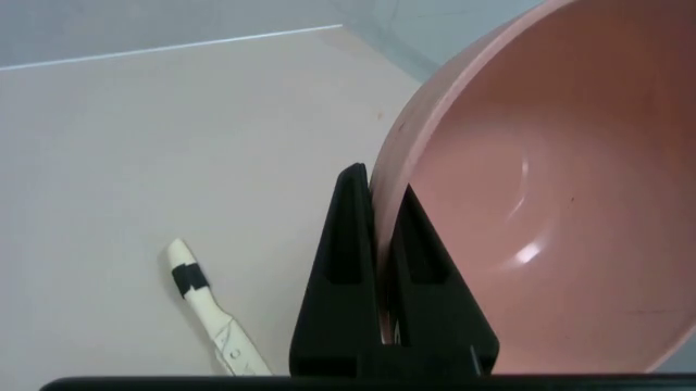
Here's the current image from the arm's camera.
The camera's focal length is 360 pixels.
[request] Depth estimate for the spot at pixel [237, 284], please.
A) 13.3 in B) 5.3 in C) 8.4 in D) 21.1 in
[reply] A) 13.3 in
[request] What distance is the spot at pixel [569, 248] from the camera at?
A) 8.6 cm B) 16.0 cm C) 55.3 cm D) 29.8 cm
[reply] B) 16.0 cm
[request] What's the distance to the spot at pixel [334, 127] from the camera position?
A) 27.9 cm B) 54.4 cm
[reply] B) 54.4 cm
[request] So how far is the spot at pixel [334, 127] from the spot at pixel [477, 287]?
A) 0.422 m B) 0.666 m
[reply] A) 0.422 m
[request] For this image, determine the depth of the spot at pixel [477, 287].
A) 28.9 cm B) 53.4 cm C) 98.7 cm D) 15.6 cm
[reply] D) 15.6 cm
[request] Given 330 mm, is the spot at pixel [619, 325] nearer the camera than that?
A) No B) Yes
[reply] B) Yes
